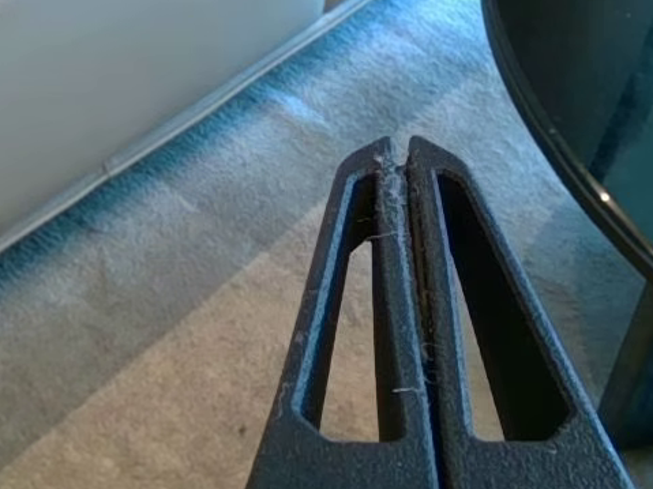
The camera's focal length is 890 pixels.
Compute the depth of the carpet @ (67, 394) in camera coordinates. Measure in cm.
Looks like 93 centimetres.
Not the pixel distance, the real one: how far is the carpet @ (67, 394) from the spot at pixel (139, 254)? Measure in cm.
Best guess: 21 centimetres.
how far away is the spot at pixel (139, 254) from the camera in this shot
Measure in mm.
1072 millimetres or so.
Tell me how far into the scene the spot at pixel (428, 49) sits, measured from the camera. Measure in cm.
About 137 centimetres from the camera.
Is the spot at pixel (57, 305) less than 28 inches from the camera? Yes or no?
No.
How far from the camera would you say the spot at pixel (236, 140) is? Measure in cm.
Approximately 123 centimetres.
